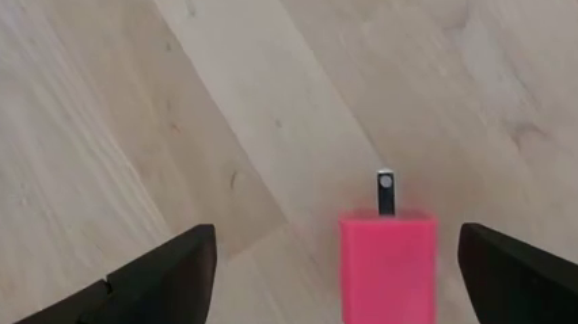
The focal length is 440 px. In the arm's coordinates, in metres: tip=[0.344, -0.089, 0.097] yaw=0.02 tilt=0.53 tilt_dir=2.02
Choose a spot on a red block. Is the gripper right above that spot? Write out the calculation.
Red block: pixel (388, 274)
Spot straight below the gripper: (352, 233)
Gap right in the image ≈ 0.012 m
Gap up in the image ≈ -0.013 m
Image right, in the arm's axes = (cos(yaw), sin(yaw)) = (cos(0.02), sin(0.02)) = (1.000, 0.020)
Image up, in the arm's axes = (-sin(yaw), cos(yaw)) = (-0.020, 1.000)
Move = gap right × image right + gap up × image up = 0.012 × (1.000, 0.020) + (-0.013) × (-0.020, 1.000) = (0.012, -0.013) m
Target = tip + move = (0.344, -0.089) + (0.012, -0.013) = (0.356, -0.102) m
Length of the move = √(0.012² + (-0.013)²) = 0.018 m
Lined up (within 0.02 m)? 0.018 < 0.02, so yes
